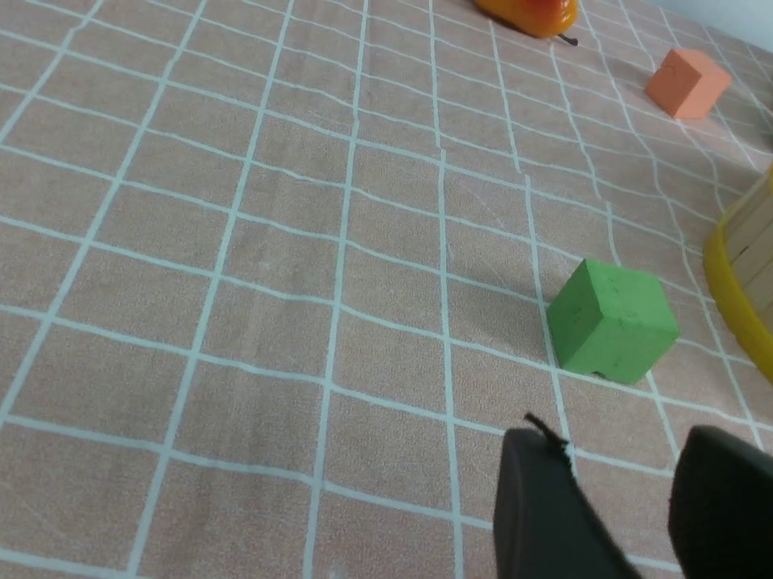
What width must the gripper clear to close on the green cube (millimetres)?
Roughly 52 mm
What depth would a depth sensor at the camera report for the green cube (millimetres)?
Roughly 275 mm
